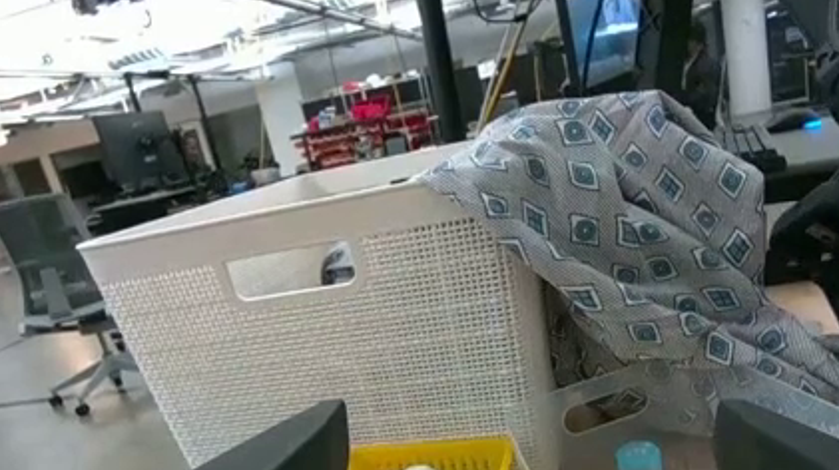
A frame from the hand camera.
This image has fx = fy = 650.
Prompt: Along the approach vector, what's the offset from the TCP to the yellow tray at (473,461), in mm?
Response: 245

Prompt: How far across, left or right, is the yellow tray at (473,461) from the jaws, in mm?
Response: left by 13

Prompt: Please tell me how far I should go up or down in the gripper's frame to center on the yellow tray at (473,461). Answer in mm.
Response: down by 167

